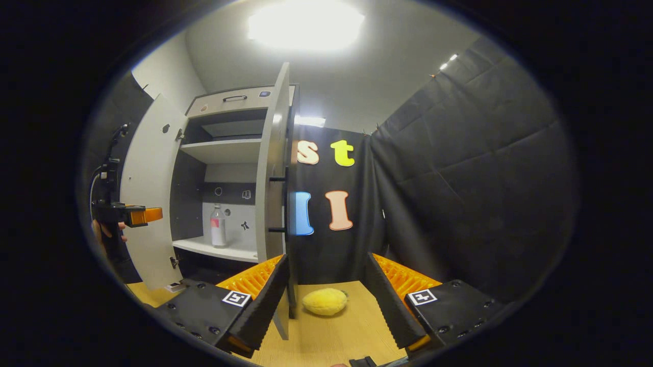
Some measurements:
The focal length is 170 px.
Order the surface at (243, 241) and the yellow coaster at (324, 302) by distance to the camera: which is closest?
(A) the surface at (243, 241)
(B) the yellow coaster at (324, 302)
(B)

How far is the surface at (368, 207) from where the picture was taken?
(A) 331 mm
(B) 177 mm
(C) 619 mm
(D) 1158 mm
(D)

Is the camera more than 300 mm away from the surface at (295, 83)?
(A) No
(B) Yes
(B)

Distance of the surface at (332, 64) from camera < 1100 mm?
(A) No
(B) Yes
(A)

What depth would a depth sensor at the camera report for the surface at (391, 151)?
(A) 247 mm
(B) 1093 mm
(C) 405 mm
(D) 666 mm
(B)

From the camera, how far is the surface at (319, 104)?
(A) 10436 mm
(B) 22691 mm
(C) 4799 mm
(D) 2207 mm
(D)

